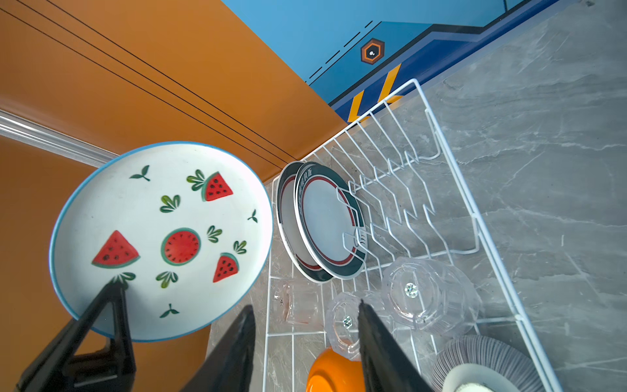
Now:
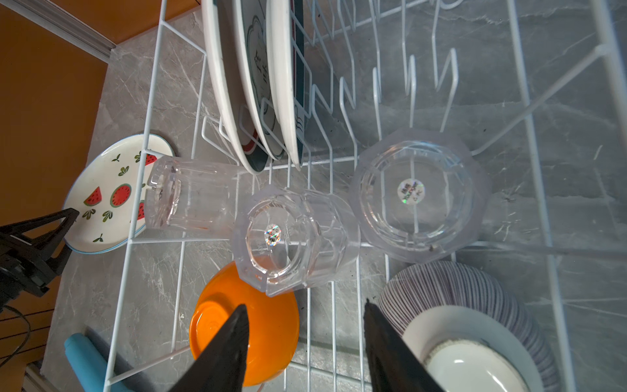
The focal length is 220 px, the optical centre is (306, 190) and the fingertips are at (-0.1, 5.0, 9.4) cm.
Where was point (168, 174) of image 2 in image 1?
[284, 290]
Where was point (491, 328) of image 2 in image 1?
[489, 375]
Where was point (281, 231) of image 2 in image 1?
[352, 320]
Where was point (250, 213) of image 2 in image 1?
[333, 310]
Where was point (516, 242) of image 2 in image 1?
[529, 316]
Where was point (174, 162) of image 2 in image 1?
[286, 281]
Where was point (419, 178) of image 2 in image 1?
[415, 281]
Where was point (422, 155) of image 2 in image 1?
[413, 269]
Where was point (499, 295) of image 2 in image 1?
[502, 354]
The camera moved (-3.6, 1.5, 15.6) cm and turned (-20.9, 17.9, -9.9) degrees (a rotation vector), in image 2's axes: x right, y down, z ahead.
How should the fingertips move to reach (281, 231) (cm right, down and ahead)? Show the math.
Same point in image 1: (352, 320)
Lens distortion: small, but non-square pixels can throw off triangulation
Depth by eye ≈ 14.4 cm
Right of the camera ≈ -1.6 cm
Down from the camera ≈ 2.5 cm
Offset = (right, down, depth) - fingertips = (-1.6, 2.5, 14.4) - (-0.1, 5.0, 9.4) = (-1.5, -2.5, 5.0) cm
Between the fingers? no
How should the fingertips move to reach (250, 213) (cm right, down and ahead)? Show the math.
Same point in image 1: (333, 310)
Lens distortion: small
With the camera's turn undone = (333, 310) rotated by (20.9, -17.9, 9.9) degrees = (251, 218)
Shift in y = 218 - 213 = 5 px, too small to triangulate
Depth by eye ≈ 15.3 cm
Right of the camera = (x - centre x) · depth / focal length = (250 - 306) · 15.3 / 220 = -3.9 cm
Down from the camera = (y - centre y) · depth / focal length = (213 - 190) · 15.3 / 220 = 1.6 cm
Offset = (right, down, depth) - fingertips = (-3.9, 1.6, 15.3) - (-0.1, 5.0, 9.4) = (-3.8, -3.4, 5.9) cm
Between the fingers? no
